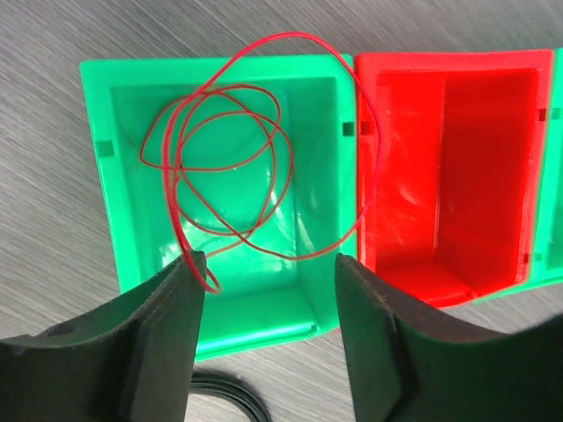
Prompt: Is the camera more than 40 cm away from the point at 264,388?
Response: no

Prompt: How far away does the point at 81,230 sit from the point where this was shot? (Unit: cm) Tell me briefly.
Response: From the viewpoint of this photo, the point at 81,230 is 23.4 cm away.

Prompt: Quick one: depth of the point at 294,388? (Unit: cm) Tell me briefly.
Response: Measured from the camera, the point at 294,388 is 30.7 cm away.

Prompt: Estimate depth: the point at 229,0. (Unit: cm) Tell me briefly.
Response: Along the camera's viewing axis, the point at 229,0 is 22.7 cm out.

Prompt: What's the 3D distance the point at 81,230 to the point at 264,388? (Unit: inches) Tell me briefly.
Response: The point at 81,230 and the point at 264,388 are 7.2 in apart.

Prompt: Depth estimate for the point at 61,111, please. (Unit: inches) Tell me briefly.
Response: The distance from the camera to the point at 61,111 is 8.5 in.

